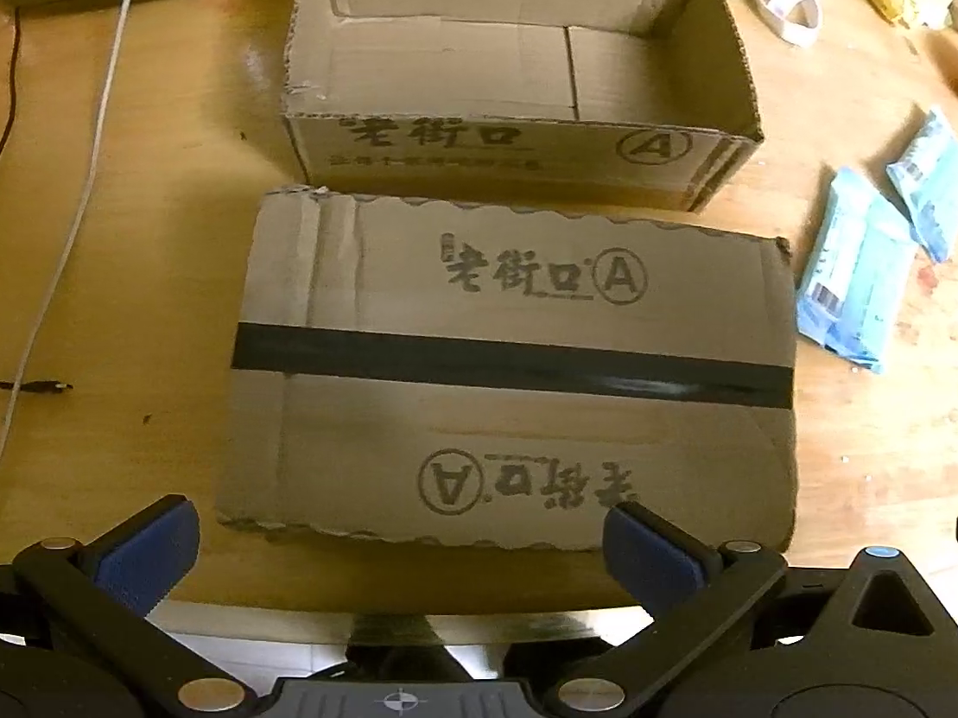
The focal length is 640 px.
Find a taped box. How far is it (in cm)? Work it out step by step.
Pixel: (517, 379)
Opposite edges: (502, 546), (533, 211)
Size in the image = √((533 - 502)² + (546 - 211)²) = 336 px
Actual size ≈ 12.5 cm
Distance = focal length × actual size / size in the image = 640 × 12.5 / 336 = 23.8 cm
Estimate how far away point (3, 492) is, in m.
0.302
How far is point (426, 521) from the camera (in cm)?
21.5
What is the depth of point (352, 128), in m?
0.273
